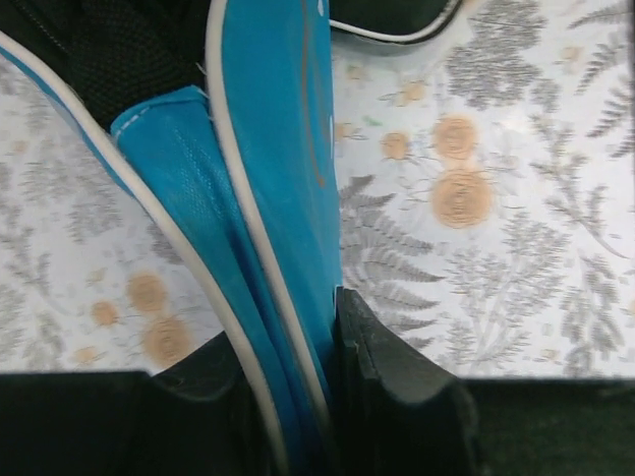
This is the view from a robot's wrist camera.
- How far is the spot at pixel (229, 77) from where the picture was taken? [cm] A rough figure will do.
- The spot at pixel (229, 77) sits about 9 centimeters away.
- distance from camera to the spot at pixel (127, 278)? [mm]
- Estimated at 331 millimeters.
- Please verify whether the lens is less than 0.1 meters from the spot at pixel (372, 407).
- Yes.
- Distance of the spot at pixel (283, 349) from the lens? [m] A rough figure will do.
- I'd say 0.08 meters.
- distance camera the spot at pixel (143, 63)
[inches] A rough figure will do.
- Maybe 3 inches.
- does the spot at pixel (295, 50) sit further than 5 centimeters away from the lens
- Yes.
